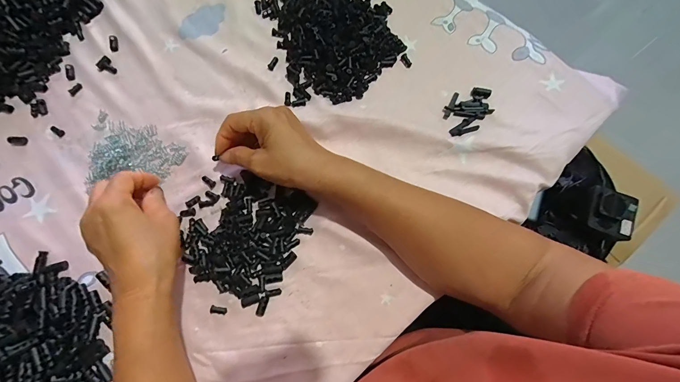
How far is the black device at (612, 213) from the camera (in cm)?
55.2
